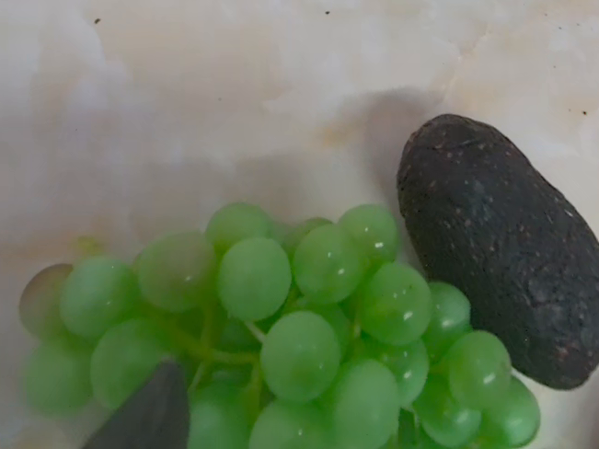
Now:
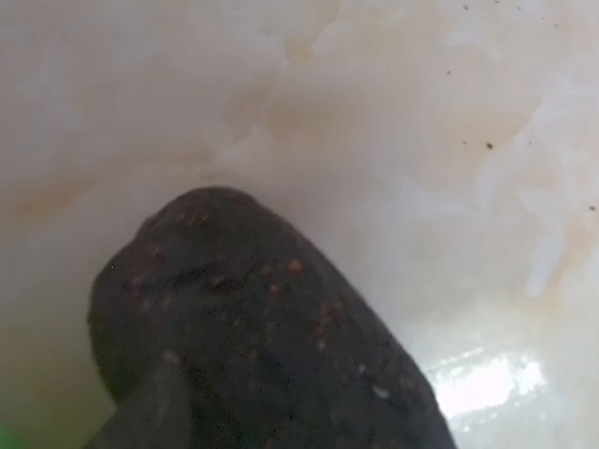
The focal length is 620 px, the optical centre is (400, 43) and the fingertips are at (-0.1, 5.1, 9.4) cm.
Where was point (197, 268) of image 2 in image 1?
[467, 143]
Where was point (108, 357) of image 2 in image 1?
[428, 187]
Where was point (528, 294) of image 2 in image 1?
out of view
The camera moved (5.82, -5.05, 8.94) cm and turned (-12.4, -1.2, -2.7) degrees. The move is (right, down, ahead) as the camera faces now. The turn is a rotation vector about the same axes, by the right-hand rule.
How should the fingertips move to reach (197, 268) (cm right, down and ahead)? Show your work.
Match in image 1: (467, 143)
Lens distortion: small
Corrected for the turn = (467, 143) rotated by (12.4, 1.2, 2.7) degrees = (478, 11)
Shift in x = 478 - 197 = 281 px
Pixels from centre = 478 - 400 = 78 px
Depth = (focal length * move right - pixels from centre * move ahead) / shift = (620 * 5.82 - 78 * 8.94) / 281 = (3608.4 - 697.32) / 281 = 2911.08 / 281 = 10.4 cm
Right of the camera ≈ -3.4 cm
Down from the camera ≈ 3.5 cm
From the fingertips = (right, down, depth) - fingertips = (-3.4, 3.5, 10.4) - (-0.1, 5.1, 9.4) = (-3.3, -1.6, 1.0) cm
Between the fingers? no
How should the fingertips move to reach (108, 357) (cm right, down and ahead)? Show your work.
Match in image 1: (428, 187)
Lens distortion: small
Corrected for the turn = (428, 187) rotated by (12.4, 1.2, 2.7) degrees = (437, 52)
Shift in x = 437 - 108 = 329 px
Pixels from centre = 437 - 400 = 37 px
Depth = (focal length * move right - pixels from centre * move ahead) / shift = (620 * 5.82 - 37 * 8.94) / 329 = (3608.4 - 330.78) / 329 = 3277.62 / 329 = 10.0 cm
Right of the camera ≈ -4.7 cm
Down from the camera ≈ 4.7 cm
From the fingertips = (right, down, depth) - fingertips = (-4.7, 4.7, 10.0) - (-0.1, 5.1, 9.4) = (-4.6, -0.4, 0.6) cm
Between the fingers? maybe
